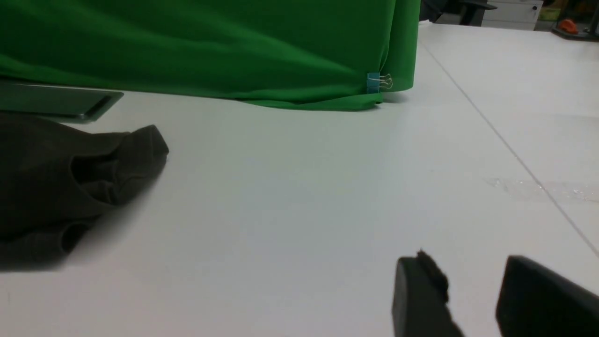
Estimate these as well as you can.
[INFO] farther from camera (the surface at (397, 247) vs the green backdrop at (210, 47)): the green backdrop at (210, 47)
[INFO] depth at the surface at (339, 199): 45.4 cm
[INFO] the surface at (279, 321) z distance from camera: 31.4 cm
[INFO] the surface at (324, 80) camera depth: 66.6 cm
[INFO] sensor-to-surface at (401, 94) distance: 73.8 cm
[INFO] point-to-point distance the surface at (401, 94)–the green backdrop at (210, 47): 32.8 cm
